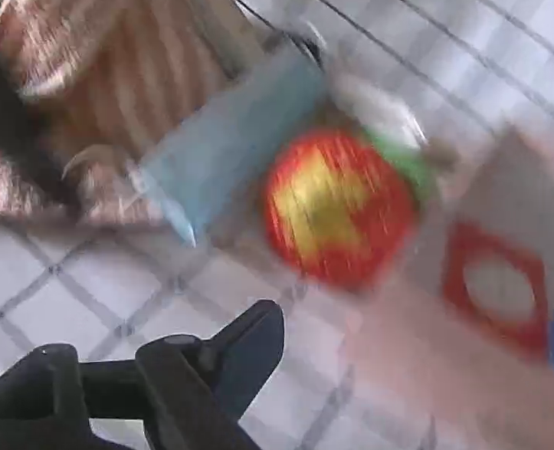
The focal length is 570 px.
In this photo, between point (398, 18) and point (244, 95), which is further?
point (398, 18)

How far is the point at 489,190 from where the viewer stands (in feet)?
1.220

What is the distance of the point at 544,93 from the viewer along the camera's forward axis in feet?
1.274

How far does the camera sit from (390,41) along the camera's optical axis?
1.364 feet

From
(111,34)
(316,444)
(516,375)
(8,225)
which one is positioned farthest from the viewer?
(111,34)

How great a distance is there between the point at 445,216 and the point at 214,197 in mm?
123

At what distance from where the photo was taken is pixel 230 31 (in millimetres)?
338

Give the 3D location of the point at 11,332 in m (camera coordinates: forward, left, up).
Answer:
(0.235, 0.121, -0.049)

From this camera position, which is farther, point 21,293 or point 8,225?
point 8,225

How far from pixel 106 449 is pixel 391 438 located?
0.662 feet

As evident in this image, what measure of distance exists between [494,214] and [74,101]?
0.922ft

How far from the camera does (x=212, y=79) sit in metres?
0.334

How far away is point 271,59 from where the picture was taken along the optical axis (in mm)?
363

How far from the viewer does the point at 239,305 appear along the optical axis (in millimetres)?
281

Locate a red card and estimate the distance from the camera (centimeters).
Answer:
(496, 287), 32.6 centimeters

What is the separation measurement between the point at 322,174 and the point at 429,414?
4.86 inches

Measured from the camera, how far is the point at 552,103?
0.387 meters

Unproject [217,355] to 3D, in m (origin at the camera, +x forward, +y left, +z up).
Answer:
(0.108, 0.012, -0.025)
